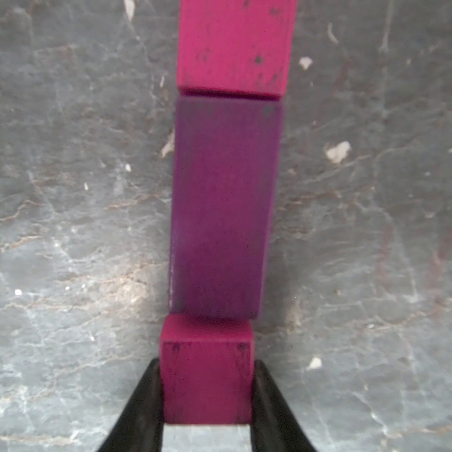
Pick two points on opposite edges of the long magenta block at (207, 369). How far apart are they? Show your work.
Real size: about 2.9 cm
Edges: (160, 369), (253, 369)
Size in pixels = 253 - 160 = 93 px
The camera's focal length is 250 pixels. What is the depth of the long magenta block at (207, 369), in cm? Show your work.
Depth = focal length * real size / size in pixels = 250 * 2.9 / 93 = 7.8 cm
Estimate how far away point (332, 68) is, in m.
0.076
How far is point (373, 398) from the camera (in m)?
0.098
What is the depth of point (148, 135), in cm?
8.2
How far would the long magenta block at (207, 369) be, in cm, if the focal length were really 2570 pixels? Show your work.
Depth = focal length * real size / size in pixels = 2570 * 2.9 / 93 = 80.1 cm
